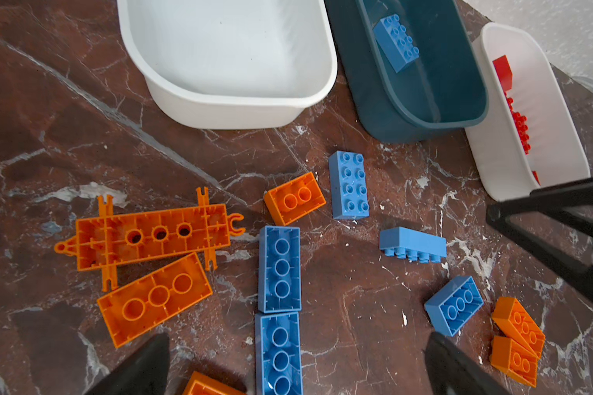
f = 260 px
For this frame, decide whether the end effector is aligned with the small orange plastic brick at pixel 291,200 to within 0.036 m.
Yep.
For this frame, decide whether the end effector is aligned with the blue brick at pixel 346,163 to within 0.04 m.
Nope.
What translation of the gripper, in its own frame, lands the fingertips on the white tub at pixel 226,35? Answer in m. Count left and down and forward as positive.
0.068, -0.109, 0.249
What is the forward (approach-axis) distance from the jaw tips to the small orange plastic brick at pixel 291,200? Answer in m.
0.151
